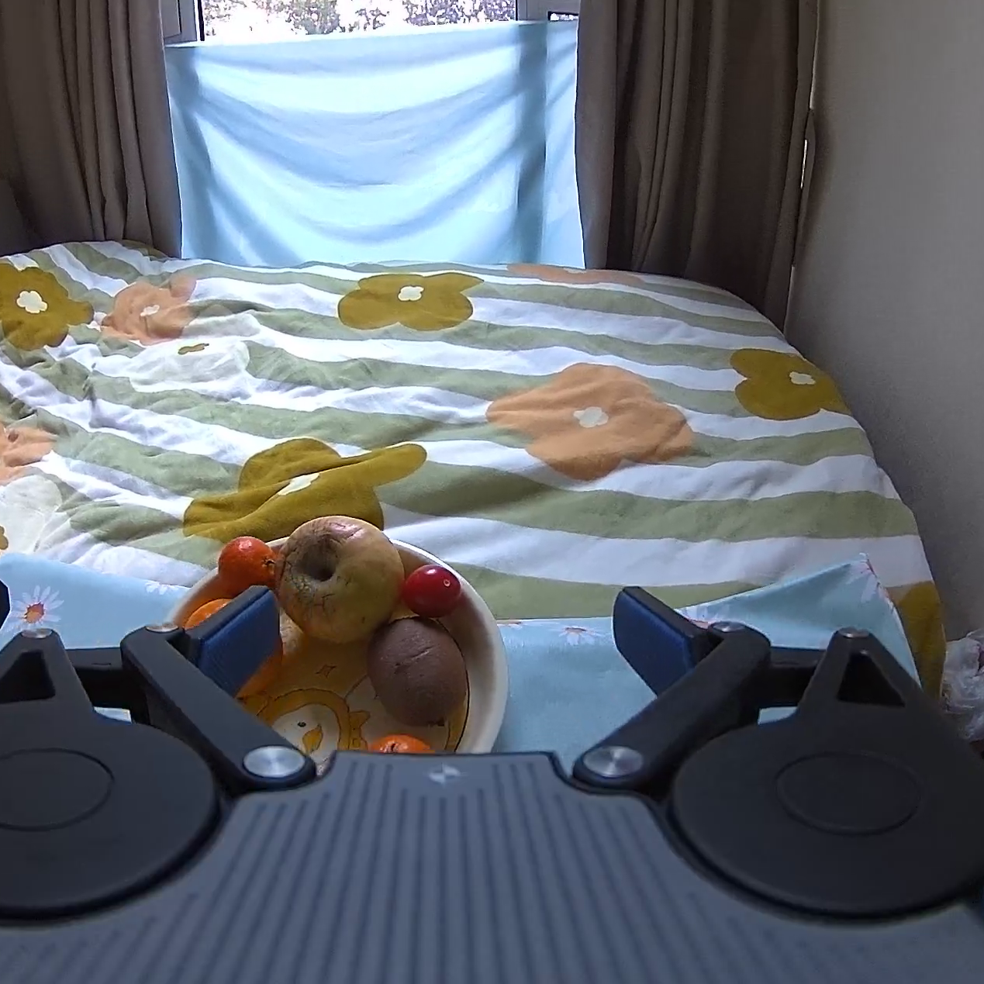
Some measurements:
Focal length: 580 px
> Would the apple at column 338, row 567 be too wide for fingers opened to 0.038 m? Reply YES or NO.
YES.
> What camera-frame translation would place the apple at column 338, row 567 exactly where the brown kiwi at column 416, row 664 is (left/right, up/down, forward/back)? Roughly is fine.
0.04 m right, 0.05 m down and 0.02 m back.
